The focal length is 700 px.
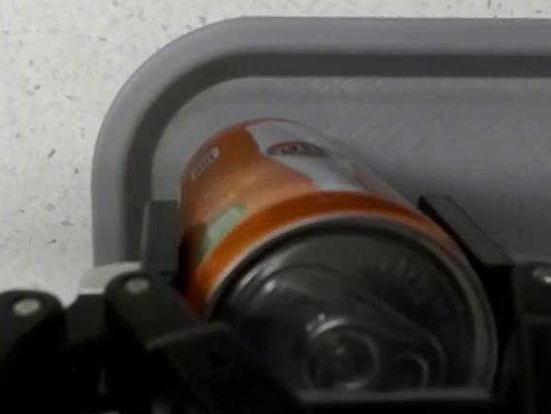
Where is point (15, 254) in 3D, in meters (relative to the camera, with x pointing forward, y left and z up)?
(0.253, 0.097, -0.018)

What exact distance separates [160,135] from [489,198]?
0.402 ft

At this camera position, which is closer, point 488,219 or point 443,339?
point 443,339

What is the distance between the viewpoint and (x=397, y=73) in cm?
25.2

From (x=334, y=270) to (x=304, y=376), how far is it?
0.021 metres

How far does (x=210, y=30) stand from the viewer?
227 millimetres

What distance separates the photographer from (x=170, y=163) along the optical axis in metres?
0.250

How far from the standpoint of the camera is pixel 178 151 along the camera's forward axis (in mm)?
250

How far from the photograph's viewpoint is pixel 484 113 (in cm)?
26.3

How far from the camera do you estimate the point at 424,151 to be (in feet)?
0.864

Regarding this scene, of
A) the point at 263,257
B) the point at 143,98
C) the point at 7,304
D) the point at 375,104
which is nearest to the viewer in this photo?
the point at 7,304

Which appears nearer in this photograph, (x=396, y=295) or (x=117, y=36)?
(x=396, y=295)

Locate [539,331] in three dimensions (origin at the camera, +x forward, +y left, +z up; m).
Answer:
(0.105, -0.036, -0.017)

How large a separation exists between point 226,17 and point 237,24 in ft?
0.054

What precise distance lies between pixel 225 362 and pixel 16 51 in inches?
7.07

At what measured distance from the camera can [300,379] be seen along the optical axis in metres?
0.137

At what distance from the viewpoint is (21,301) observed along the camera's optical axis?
0.376ft

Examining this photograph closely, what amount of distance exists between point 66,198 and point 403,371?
0.153 metres

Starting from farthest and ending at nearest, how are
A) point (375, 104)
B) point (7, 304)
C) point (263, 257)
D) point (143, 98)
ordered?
point (375, 104)
point (143, 98)
point (263, 257)
point (7, 304)

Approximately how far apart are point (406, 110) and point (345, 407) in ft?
0.579

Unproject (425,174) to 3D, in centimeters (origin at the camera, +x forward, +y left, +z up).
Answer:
(26.5, -5.3, 1.2)

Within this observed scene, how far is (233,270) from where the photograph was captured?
0.137 m
